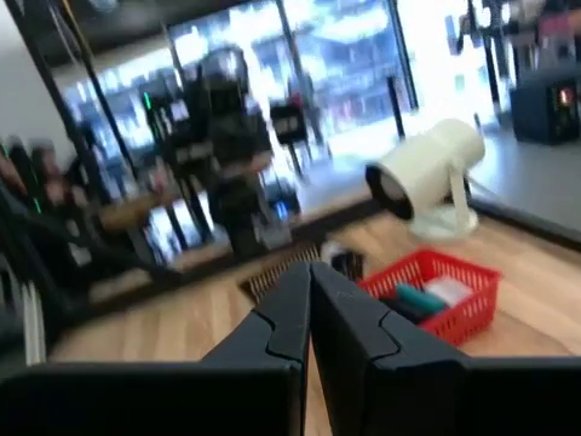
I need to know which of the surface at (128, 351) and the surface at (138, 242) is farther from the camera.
The surface at (138, 242).
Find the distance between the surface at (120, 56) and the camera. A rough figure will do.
About 3.5 m.
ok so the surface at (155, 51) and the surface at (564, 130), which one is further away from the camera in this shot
The surface at (155, 51).
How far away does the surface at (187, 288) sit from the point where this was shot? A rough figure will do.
About 0.7 m.
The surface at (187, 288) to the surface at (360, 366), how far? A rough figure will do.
About 0.7 m.
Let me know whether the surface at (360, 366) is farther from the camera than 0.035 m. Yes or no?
Yes.
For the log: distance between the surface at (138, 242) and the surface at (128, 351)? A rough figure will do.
About 1.2 m.
